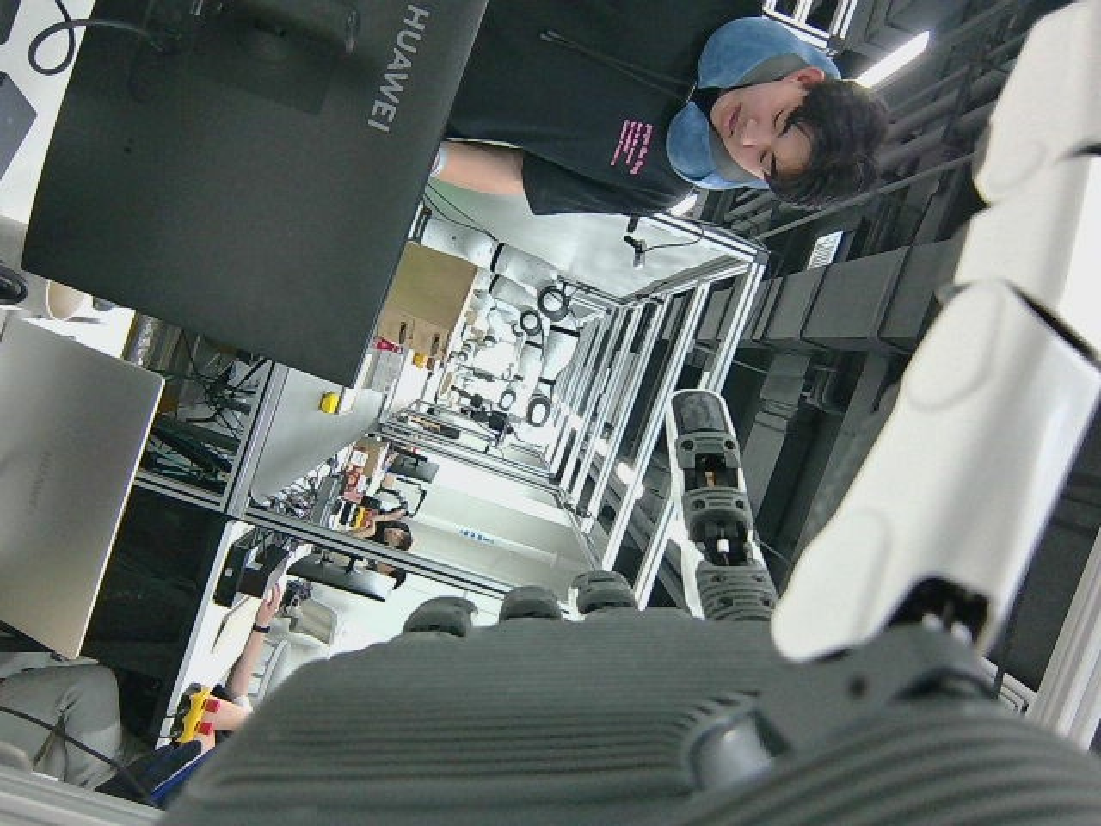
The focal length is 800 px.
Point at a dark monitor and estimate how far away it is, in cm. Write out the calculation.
Position in the image: (234, 176)
Edge pixels: (71, 78), (420, 195)
Size in pixels = √((420 - 71)² + (195 - 78)²) = 368 px
True size ≈ 31.7 cm
Distance = focal length × true size / size in pixels = 800 × 31.7 / 368 = 68.9 cm
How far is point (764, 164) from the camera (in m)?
1.270
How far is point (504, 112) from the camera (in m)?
1.363
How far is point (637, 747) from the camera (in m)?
0.078
